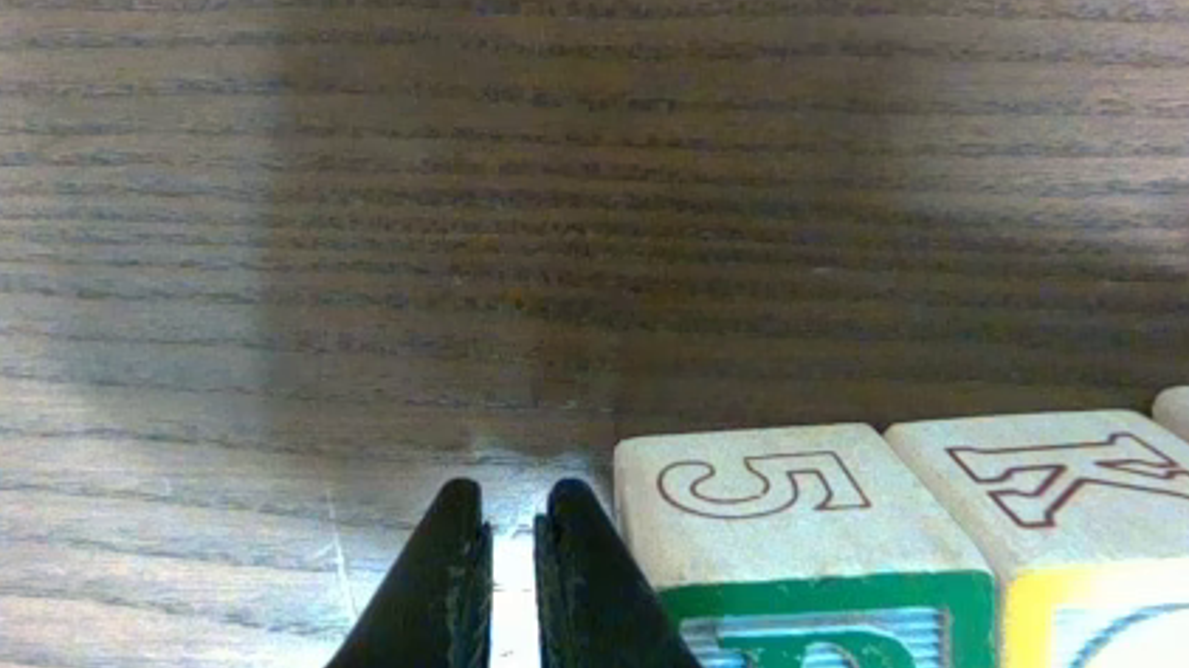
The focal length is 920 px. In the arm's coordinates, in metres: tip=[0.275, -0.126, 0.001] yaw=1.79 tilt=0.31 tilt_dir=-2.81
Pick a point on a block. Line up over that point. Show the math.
Block: at (815, 570)
Where the gripper would land: (500, 485)
Gap right in the picture ≈ 0.028 m
Gap up in the picture ≈ 0.007 m, ignoring height (the point only appears below the landing spot because of the viewpoint)
Picture right, in the arm's axes = (cos(yaw), sin(yaw)) = (cos(1.79), sin(1.79)) = (-0.217, 0.976)
Picture up, in the arm's axes = (-sin(yaw), cos(yaw)) = (-0.976, -0.217)
Move = gap right × picture right + gap up × picture up = 0.028 × (-0.217, 0.976) + 0.007 × (-0.976, -0.217) = (-0.013, 0.026) m
Target = tip + move = (0.275, -0.126) + (-0.013, 0.026) = (0.262, -0.100) m
Length of the move = √((-0.013)² + 0.026²) = 0.029 m
Lined up already (within 0.02 m)? 0.029 ≥ 0.02, so no
